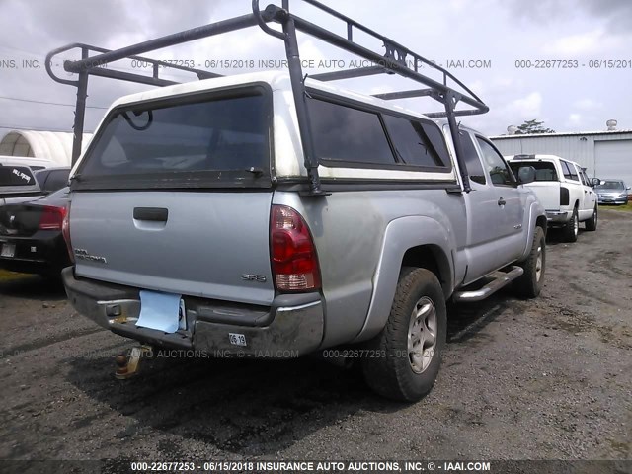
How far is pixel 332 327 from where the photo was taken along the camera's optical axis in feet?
8.89

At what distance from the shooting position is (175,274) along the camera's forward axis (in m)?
2.88

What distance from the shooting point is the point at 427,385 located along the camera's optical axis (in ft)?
11.3

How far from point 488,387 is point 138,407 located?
235cm

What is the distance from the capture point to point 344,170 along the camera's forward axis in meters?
2.95

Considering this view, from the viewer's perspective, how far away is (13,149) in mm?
29172

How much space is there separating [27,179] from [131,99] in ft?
20.2

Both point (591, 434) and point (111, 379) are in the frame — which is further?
point (111, 379)

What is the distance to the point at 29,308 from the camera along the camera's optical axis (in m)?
5.93

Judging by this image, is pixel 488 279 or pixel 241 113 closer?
pixel 241 113

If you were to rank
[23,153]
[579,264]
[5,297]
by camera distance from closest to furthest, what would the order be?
[5,297], [579,264], [23,153]

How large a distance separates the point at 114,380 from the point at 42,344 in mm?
1300

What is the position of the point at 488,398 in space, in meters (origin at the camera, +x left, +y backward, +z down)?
(-1.14, -3.52, 1.07)

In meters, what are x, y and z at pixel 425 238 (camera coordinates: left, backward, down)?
(-0.71, -3.44, 0.01)

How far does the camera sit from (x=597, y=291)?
6.80m

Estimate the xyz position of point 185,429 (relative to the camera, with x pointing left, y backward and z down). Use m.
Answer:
(0.76, -3.08, 1.12)

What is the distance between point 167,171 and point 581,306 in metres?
5.00

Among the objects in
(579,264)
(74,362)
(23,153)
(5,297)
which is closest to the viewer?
(74,362)

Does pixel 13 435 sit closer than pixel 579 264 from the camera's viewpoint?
Yes

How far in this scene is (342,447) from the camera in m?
2.87

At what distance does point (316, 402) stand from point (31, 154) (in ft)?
93.7

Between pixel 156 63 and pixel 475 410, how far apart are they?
3.52 m

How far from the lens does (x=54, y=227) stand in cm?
616
